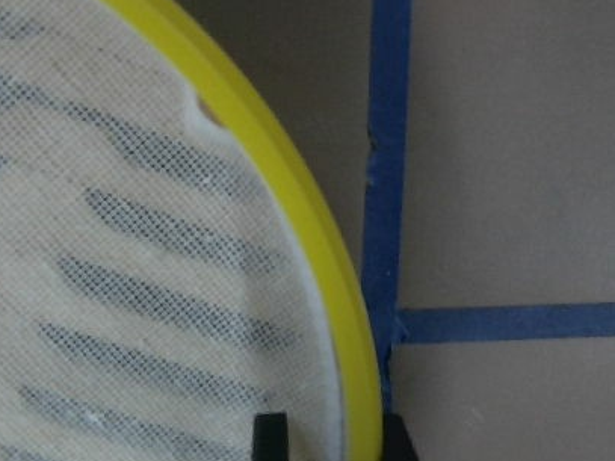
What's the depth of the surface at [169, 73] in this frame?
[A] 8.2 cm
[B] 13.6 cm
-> [B]
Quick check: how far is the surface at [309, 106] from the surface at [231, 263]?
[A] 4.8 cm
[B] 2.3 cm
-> [A]
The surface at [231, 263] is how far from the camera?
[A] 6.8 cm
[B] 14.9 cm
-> [B]
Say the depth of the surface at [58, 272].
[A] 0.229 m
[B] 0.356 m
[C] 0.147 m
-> [C]
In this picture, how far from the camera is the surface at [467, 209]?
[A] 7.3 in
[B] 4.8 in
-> [A]
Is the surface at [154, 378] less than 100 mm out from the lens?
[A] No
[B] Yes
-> [A]
